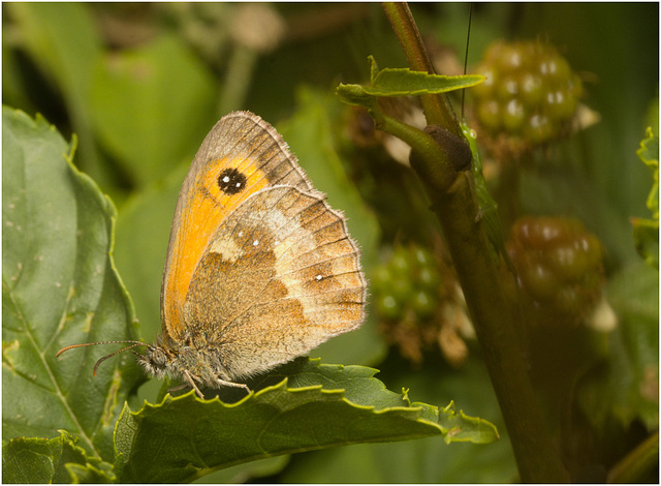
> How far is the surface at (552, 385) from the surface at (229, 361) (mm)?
28mm
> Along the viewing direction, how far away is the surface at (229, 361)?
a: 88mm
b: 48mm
a
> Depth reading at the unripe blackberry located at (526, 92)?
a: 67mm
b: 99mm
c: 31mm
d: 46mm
b
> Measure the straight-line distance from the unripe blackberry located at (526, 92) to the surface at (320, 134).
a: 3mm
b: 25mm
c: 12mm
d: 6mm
b
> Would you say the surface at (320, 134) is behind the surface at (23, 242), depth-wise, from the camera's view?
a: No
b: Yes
b
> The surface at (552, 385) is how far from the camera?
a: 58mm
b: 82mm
b
